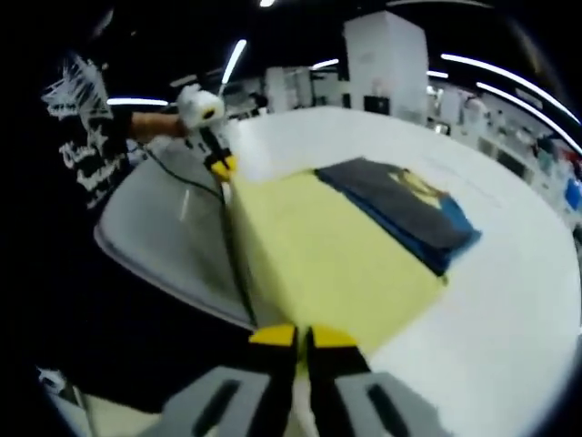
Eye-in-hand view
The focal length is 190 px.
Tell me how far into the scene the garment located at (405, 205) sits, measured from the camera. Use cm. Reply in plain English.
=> The garment located at (405, 205) is at a depth of 27.6 cm.
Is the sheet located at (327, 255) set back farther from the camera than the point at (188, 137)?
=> No.
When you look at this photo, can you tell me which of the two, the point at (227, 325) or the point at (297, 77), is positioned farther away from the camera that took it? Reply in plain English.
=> Between the point at (227, 325) and the point at (297, 77), the more distant from the lens is the point at (297, 77).
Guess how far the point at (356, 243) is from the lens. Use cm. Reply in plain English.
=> The camera sees the point at (356, 243) at a depth of 23.5 cm.
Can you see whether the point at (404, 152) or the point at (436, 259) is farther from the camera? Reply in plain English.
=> Of the point at (404, 152) and the point at (436, 259), the one farther from the camera is the point at (404, 152).
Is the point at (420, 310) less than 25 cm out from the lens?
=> Yes.
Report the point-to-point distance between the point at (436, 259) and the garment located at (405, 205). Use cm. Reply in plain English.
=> The vector from the point at (436, 259) to the garment located at (405, 205) has a length of 11.6 cm.
